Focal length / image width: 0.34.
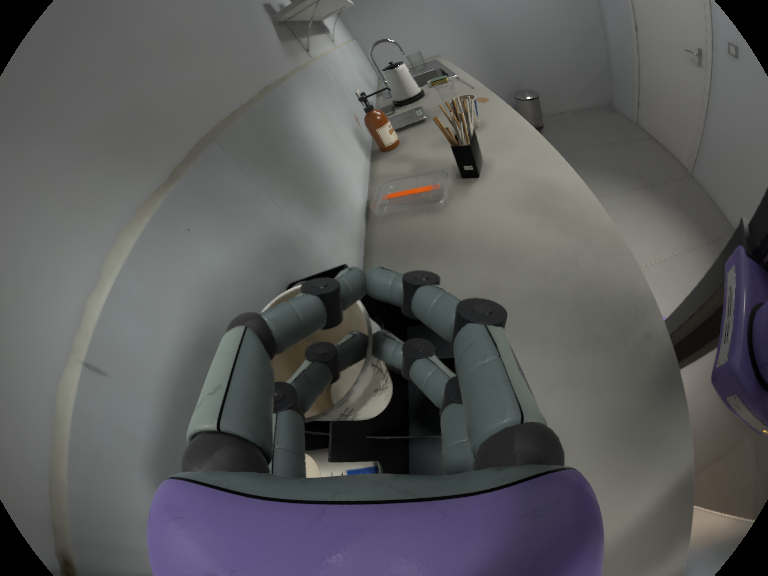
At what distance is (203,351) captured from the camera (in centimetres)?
22.6

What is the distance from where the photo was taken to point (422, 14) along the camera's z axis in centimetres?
132.3

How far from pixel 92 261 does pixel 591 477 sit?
0.644 metres

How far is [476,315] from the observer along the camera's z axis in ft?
0.259

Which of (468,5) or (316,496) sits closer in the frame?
(316,496)

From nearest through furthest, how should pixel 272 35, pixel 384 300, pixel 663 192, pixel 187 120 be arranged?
pixel 384 300
pixel 187 120
pixel 272 35
pixel 663 192

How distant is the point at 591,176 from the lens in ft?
4.703

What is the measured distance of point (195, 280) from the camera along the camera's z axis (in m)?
0.236

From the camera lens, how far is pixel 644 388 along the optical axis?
0.243 meters

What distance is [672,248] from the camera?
91.3 cm

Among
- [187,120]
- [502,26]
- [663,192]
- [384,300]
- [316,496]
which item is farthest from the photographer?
[502,26]

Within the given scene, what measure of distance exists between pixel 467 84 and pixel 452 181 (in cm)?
83.3

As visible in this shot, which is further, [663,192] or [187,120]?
[663,192]

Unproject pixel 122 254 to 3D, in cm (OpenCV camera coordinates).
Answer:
(-24.6, -3.2, 16.0)

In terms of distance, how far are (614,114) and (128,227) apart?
351.6 cm

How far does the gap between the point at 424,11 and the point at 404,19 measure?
0.616ft

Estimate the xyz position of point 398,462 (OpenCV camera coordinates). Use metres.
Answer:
(0.021, 0.250, 0.322)

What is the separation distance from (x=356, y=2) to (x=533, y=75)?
1.735 meters

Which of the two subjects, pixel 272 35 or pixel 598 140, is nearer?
pixel 272 35

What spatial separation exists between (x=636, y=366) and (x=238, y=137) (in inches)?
28.53

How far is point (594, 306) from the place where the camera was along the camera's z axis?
34.9 centimetres

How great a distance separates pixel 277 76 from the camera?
18.41 inches

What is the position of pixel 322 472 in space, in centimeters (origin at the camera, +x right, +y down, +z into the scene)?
(-6.5, 19.4, 22.6)
